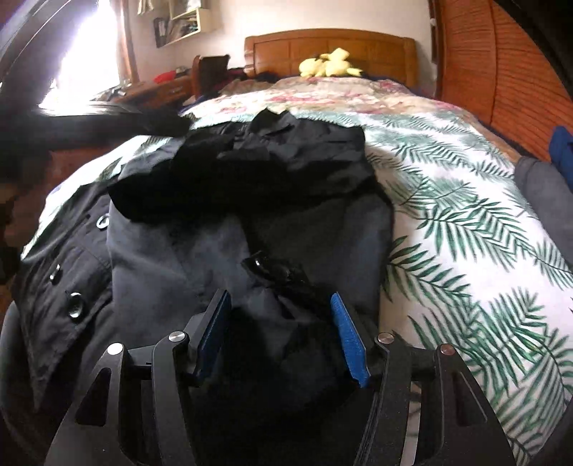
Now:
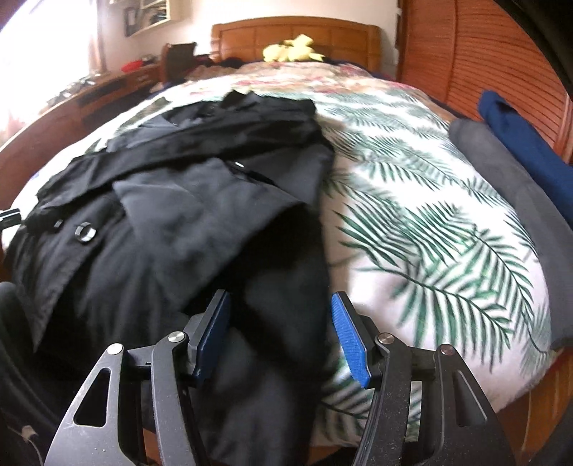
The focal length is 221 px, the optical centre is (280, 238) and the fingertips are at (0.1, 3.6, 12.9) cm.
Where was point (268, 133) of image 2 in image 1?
[306, 178]
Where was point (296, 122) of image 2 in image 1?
[343, 163]
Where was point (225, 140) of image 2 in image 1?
[252, 183]
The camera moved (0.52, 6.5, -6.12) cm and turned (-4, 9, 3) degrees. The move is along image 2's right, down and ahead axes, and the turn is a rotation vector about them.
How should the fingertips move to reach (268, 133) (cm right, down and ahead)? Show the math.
In image 1: (306, 178)
Lens distortion: too large to triangulate
Depth ≈ 26.3 cm
Right of the camera ≈ -1.5 cm
Down from the camera ≈ -13.5 cm
Offset = (right, down, depth) − fingertips = (-1.5, -13.5, 26.3) − (0.1, 3.6, 12.9) = (-1.6, -17.1, 13.4) cm
Between the fingers? no
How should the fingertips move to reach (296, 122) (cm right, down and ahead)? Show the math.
In image 1: (343, 163)
Lens distortion: too large to triangulate
Depth ≈ 27.5 cm
Right of the camera ≈ 2.2 cm
Down from the camera ≈ -15.9 cm
Offset = (right, down, depth) − fingertips = (2.2, -15.9, 27.5) − (0.1, 3.6, 12.9) = (2.1, -19.5, 14.6) cm
Between the fingers? no
